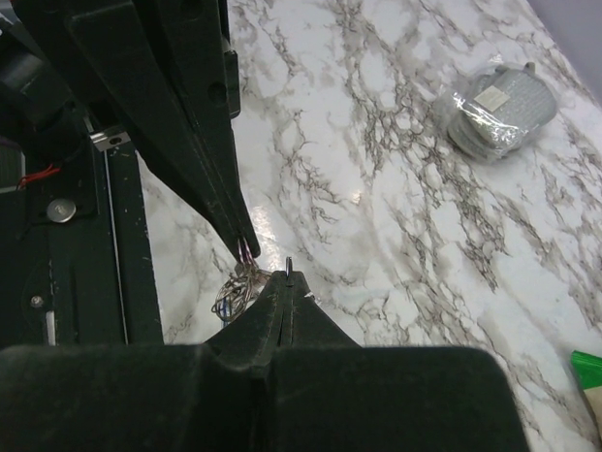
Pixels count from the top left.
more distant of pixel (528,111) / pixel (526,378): pixel (528,111)
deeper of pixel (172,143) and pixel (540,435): pixel (540,435)
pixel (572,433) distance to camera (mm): 394
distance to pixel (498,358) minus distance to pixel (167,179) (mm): 220
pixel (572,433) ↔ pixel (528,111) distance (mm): 385
